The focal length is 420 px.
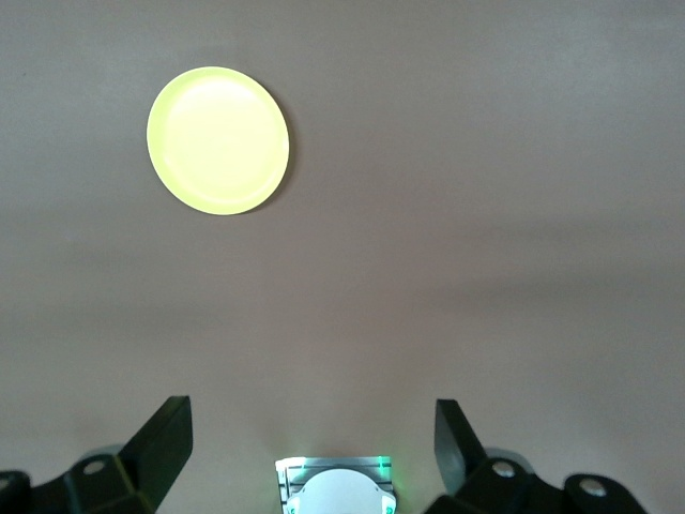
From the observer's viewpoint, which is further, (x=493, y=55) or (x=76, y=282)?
(x=76, y=282)

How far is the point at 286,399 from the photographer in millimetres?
666

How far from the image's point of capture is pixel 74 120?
54.6 cm

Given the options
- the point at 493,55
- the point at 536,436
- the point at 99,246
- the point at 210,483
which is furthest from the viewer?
the point at 210,483

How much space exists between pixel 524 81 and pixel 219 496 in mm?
814

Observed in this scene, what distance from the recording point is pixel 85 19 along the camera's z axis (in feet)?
1.676

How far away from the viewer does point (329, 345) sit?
0.635m

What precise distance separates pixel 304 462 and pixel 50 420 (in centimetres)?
43.3

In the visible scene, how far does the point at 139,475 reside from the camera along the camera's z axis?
113mm

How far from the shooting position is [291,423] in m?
0.680

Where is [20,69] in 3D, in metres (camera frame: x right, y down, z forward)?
(-0.418, -0.244, 0.530)

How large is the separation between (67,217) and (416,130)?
50.3 centimetres

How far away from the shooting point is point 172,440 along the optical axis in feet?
0.437

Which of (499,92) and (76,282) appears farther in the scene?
(76,282)

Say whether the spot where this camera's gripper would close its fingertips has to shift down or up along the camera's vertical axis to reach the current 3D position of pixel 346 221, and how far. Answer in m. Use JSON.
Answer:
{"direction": "up", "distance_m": 0.112}

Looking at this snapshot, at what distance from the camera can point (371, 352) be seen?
25.06 inches

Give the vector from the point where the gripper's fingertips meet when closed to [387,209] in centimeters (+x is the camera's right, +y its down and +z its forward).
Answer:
(7.0, -12.7, 40.7)

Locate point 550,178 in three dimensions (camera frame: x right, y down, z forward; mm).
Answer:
(275, -108, 551)

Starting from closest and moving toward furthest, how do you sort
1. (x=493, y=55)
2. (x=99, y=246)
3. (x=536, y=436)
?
(x=493, y=55), (x=99, y=246), (x=536, y=436)

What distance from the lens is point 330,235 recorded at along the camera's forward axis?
1.915ft

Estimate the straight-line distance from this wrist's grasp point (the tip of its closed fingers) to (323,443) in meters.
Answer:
0.583

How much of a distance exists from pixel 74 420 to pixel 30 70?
541 mm

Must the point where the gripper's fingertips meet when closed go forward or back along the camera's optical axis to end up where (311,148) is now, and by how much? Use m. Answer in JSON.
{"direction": "forward", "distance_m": 0.385}

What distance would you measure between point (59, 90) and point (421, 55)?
0.470m

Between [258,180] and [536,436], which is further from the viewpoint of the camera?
[536,436]

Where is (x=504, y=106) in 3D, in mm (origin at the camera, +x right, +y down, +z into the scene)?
(204, -194, 526)

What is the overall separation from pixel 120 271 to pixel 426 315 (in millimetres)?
457
